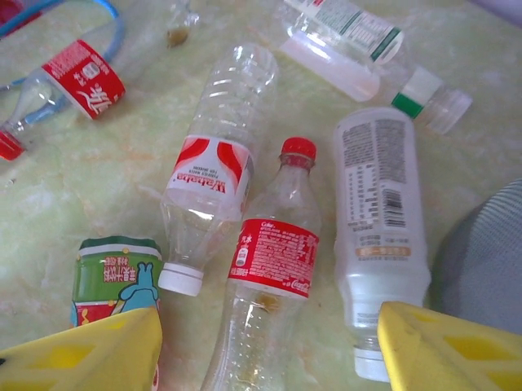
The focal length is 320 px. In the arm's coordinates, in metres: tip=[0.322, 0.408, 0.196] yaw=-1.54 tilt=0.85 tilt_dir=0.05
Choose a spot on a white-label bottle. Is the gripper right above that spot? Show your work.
White-label bottle: at (381, 266)
Where the gripper would land: (275, 329)
Gap right in the image ≈ 0.073 m
Gap up in the image ≈ 0.038 m
Image right, in the arm's axes = (cos(yaw), sin(yaw)) = (cos(-1.54), sin(-1.54)) = (0.031, -1.000)
Image up, in the arm's axes = (-sin(yaw), cos(yaw)) = (1.000, 0.031)
Move = gap right × image right + gap up × image up = 0.073 × (0.031, -1.000) + 0.038 × (1.000, 0.031) = (0.040, -0.072) m
New position = tip + move = (0.322, 0.408) + (0.040, -0.072) = (0.362, 0.336) m
Length of the move = √(0.040² + (-0.072)²) = 0.082 m
Lined up (within 0.02 m)? 0.082 ≥ 0.02, so no
